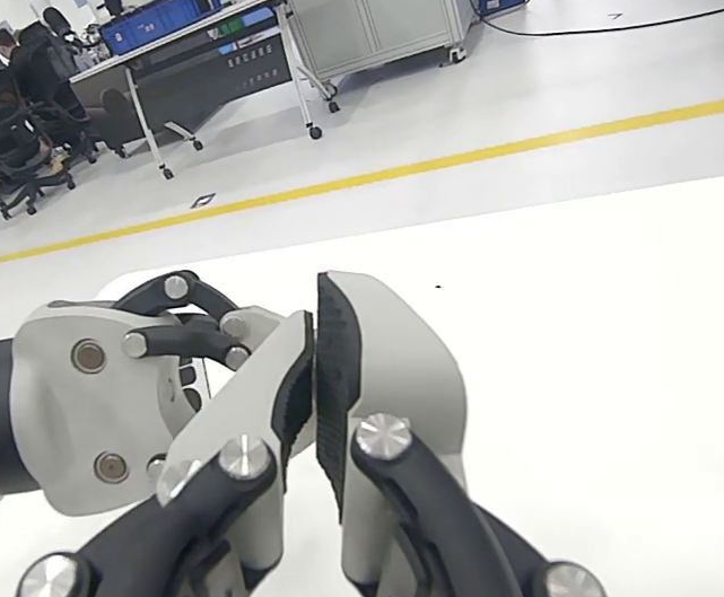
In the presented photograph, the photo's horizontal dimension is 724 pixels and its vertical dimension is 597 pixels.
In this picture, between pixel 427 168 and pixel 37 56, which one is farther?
pixel 37 56

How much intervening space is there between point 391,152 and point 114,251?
1.44 metres

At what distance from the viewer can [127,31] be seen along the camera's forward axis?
2.76m

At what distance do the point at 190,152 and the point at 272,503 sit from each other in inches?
144.82

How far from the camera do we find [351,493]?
0.292 ft

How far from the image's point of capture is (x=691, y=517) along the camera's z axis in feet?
0.82

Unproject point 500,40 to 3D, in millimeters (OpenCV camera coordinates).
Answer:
(730, -1364, 2974)

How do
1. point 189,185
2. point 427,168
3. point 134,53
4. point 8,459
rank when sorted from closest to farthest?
point 8,459 < point 427,168 < point 134,53 < point 189,185

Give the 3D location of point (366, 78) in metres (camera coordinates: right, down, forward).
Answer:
(0.033, -1.327, 3.300)

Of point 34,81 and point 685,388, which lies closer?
point 685,388

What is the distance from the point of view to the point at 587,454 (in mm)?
288

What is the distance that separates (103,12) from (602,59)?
10.528ft

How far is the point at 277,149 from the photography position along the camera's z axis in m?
2.90

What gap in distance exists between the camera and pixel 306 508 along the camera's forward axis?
1.014 ft

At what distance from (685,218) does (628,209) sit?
1.52 inches

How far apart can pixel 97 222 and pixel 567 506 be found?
3.29m

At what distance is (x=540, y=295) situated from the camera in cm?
38.7

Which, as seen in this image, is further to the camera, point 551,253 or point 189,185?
point 189,185

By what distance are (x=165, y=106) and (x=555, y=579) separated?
342.8cm

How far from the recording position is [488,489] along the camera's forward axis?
288 mm

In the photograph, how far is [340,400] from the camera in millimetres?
108

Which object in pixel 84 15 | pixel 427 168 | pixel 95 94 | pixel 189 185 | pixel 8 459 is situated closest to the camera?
pixel 8 459

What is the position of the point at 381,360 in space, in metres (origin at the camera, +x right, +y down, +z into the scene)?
(0.004, 0.011, 0.102)
